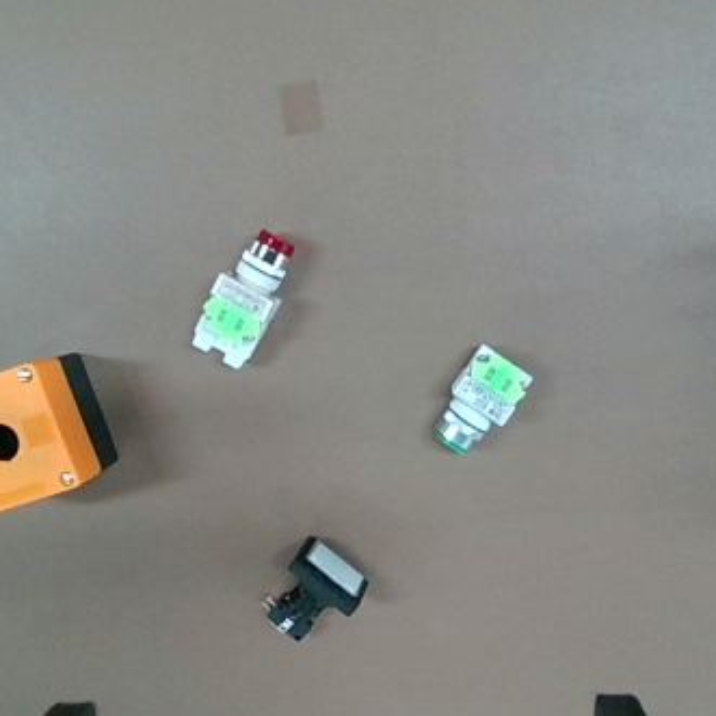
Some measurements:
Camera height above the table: 52.8 cm
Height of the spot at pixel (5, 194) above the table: 0.0 cm
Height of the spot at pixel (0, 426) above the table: 5.8 cm
